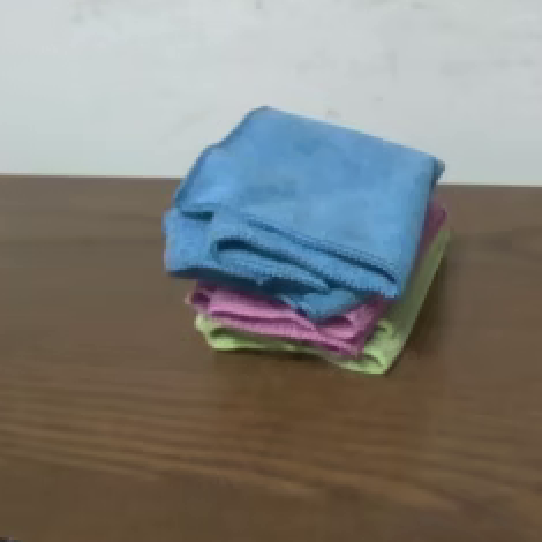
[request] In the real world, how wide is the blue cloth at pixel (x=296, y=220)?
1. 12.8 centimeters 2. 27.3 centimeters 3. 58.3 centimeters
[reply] 1
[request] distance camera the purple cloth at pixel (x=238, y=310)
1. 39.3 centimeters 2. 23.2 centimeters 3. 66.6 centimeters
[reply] 1
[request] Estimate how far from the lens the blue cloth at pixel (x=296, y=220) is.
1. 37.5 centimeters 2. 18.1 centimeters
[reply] 1
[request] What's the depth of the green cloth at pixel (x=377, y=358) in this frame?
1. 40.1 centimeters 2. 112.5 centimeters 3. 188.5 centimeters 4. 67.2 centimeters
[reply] 1
